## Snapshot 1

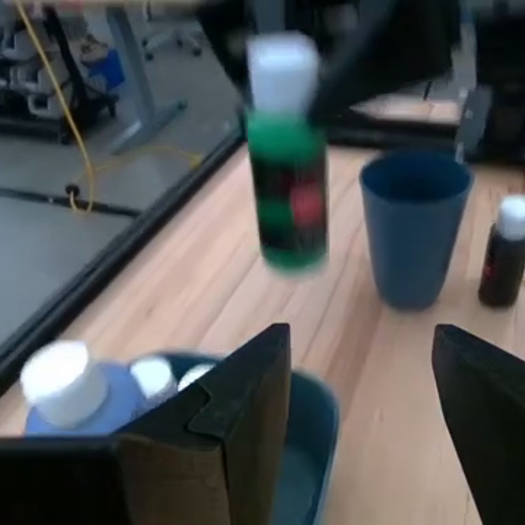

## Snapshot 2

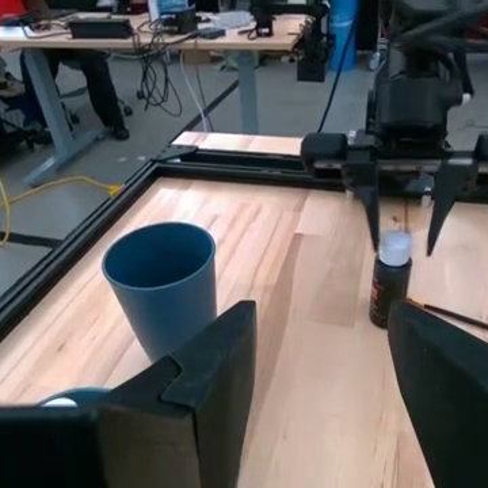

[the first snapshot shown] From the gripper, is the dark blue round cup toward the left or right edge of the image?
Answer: right
